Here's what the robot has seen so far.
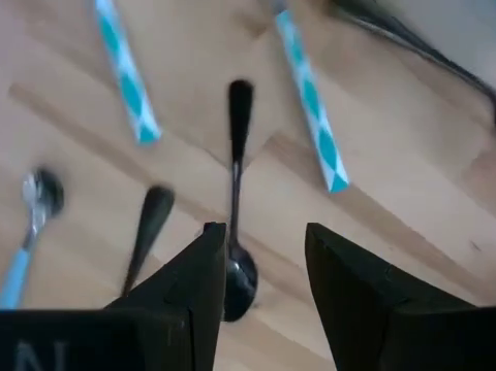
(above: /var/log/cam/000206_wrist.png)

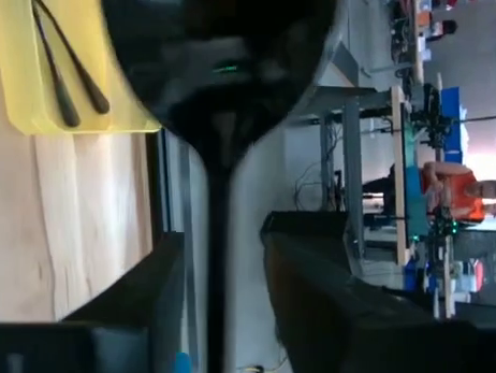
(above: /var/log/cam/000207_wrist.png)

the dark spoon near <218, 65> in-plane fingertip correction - Left: 0.005m; up: 0.054m
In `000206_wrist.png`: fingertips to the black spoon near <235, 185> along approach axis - 0.126m
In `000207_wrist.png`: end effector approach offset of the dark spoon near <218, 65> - 0.017m
